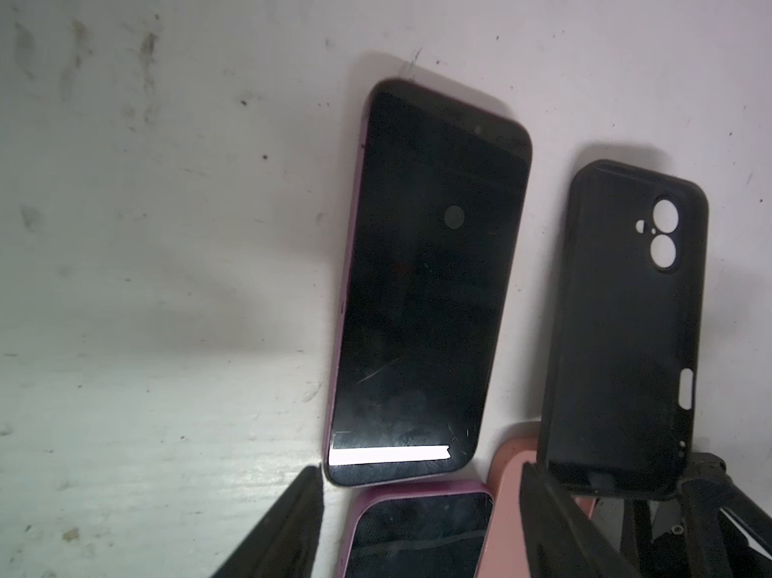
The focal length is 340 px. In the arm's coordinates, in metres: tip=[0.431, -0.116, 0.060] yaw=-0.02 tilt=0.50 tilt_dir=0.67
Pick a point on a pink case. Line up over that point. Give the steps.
Pink case: at (456, 486)
Going straight down, the gripper lands at: (378, 410)
Error right in the picture ≈ 0.038 m
Error up in the picture ≈ -0.044 m
Picture right, in the arm's axes = (cos(yaw), sin(yaw)) = (cos(-0.02), sin(-0.02)) = (1.000, -0.020)
Picture up, in the arm's axes = (-sin(yaw), cos(yaw)) = (0.020, 1.000)
Move = error right × picture right + error up × picture up = 0.038 × (1.000, -0.020) + (-0.044) × (0.020, 1.000) = (0.037, -0.045) m
Target = tip + move = (0.431, -0.116) + (0.037, -0.045) = (0.468, -0.161) m
Distance to move = √(0.037² + (-0.045)²) = 0.058 m
Already lined up (within 0.02 m)? 0.058 ≥ 0.02, so no
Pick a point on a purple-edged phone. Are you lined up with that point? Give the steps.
Purple-edged phone: at (410, 548)
Going straight down, the gripper lands at: (378, 410)
Error right in the picture ≈ 0.014 m
Error up in the picture ≈ -0.066 m
Picture right, in the arm's axes = (cos(yaw), sin(yaw)) = (cos(-0.02), sin(-0.02)) = (1.000, -0.020)
Picture up, in the arm's axes = (-sin(yaw), cos(yaw)) = (0.020, 1.000)
Move = error right × picture right + error up × picture up = 0.014 × (1.000, -0.020) + (-0.066) × (0.020, 1.000) = (0.013, -0.066) m
Target = tip + move = (0.431, -0.116) + (0.013, -0.066) = (0.444, -0.182) m
Distance to move = √(0.013² + (-0.066)²) = 0.067 m
Lined up (within 0.02 m)? 0.067 ≥ 0.02, so no
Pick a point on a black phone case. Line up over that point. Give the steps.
Black phone case: at (616, 424)
Going straight down, the gripper lands at: (378, 410)
Error right in the picture ≈ 0.122 m
Error up in the picture ≈ -0.025 m
Picture right, in the arm's axes = (cos(yaw), sin(yaw)) = (cos(-0.02), sin(-0.02)) = (1.000, -0.020)
Picture up, in the arm's axes = (-sin(yaw), cos(yaw)) = (0.020, 1.000)
Move = error right × picture right + error up × picture up = 0.122 × (1.000, -0.020) + (-0.025) × (0.020, 1.000) = (0.121, -0.027) m
Target = tip + move = (0.431, -0.116) + (0.121, -0.027) = (0.552, -0.143) m
Distance to move = √(0.121² + (-0.027)²) = 0.124 m
Already lined up (within 0.02 m)? 0.124 ≥ 0.02, so no
